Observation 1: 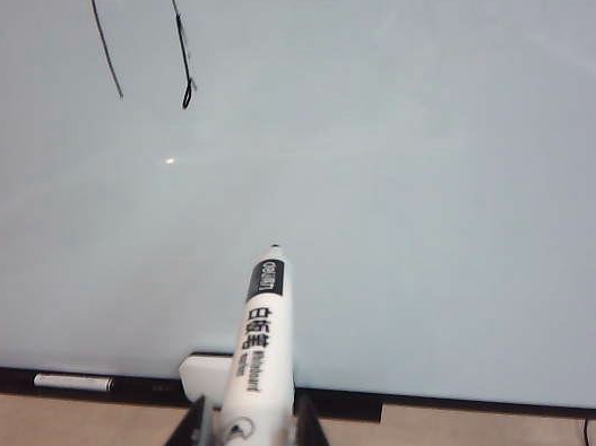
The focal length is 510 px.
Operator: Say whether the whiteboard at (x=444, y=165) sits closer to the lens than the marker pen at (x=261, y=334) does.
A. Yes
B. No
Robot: B
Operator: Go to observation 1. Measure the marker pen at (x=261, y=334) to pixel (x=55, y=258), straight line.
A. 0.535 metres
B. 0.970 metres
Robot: A
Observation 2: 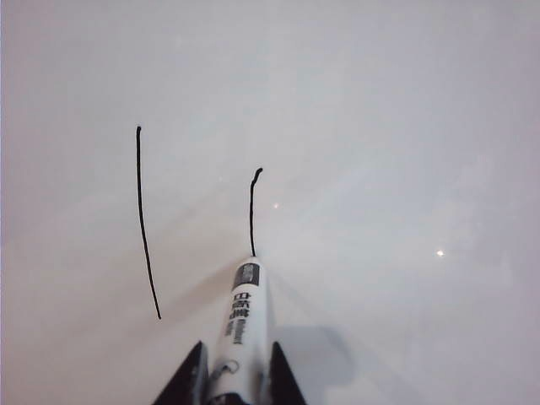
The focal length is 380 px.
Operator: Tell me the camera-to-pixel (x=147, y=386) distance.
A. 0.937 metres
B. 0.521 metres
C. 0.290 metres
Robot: C
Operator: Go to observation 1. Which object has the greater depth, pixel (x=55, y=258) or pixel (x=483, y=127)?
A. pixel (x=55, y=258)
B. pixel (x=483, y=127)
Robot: A
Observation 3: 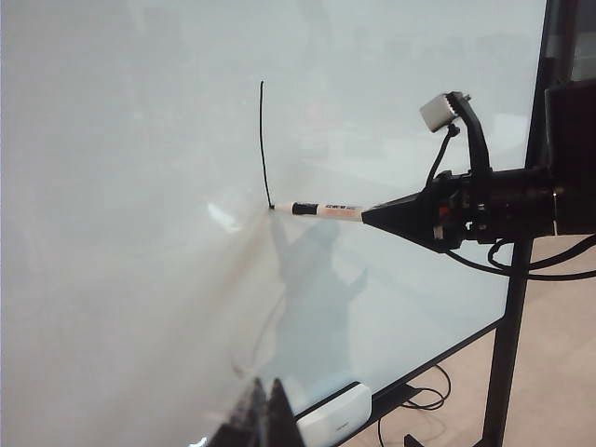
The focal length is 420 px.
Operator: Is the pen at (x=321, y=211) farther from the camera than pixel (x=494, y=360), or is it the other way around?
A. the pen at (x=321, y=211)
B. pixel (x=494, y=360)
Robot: B
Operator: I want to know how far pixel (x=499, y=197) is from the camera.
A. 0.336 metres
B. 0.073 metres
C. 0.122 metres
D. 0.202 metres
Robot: A
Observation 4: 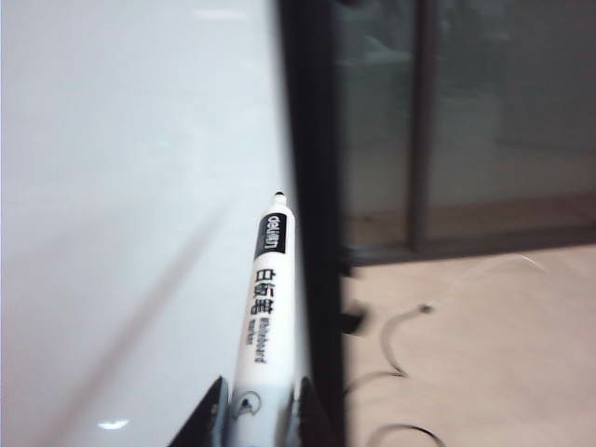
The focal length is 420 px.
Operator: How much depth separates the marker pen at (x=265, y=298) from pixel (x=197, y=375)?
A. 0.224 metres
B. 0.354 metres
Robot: A
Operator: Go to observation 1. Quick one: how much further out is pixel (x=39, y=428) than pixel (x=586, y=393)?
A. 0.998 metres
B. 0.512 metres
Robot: A
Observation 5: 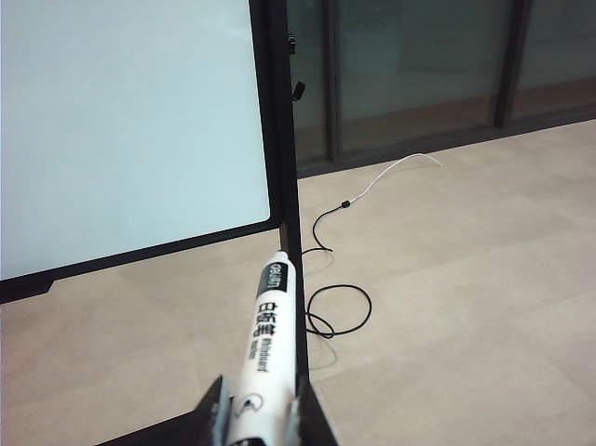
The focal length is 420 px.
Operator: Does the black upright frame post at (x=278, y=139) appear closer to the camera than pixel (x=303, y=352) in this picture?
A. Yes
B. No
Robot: A
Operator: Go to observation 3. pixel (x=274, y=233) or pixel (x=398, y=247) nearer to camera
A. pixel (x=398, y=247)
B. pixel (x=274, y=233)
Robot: B
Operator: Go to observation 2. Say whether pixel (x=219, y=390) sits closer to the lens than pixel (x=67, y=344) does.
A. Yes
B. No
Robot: A
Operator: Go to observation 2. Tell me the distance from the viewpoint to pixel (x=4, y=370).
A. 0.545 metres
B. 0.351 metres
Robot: B
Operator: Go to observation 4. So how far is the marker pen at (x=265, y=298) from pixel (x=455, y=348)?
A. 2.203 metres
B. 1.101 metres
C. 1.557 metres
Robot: C
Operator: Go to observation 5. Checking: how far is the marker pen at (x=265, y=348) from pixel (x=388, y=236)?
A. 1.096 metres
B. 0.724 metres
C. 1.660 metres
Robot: C
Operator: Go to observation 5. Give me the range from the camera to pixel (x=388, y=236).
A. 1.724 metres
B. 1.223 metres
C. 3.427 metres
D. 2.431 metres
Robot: A
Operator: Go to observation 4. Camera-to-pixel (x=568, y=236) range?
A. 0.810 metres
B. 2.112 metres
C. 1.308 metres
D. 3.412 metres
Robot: B
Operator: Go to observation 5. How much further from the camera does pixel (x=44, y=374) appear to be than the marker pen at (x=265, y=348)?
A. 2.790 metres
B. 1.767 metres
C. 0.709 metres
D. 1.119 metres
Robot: D
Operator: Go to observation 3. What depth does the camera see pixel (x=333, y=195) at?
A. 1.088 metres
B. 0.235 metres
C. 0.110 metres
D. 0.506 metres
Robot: D
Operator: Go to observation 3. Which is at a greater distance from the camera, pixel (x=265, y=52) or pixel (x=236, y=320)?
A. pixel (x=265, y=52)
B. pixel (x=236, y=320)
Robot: B
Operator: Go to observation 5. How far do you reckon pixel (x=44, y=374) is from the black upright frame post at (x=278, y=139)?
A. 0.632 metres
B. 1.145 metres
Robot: B
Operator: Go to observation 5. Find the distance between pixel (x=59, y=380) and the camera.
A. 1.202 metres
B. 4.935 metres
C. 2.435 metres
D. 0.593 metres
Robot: A
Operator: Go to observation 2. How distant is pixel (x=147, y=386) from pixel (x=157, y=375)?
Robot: 0.018 metres.
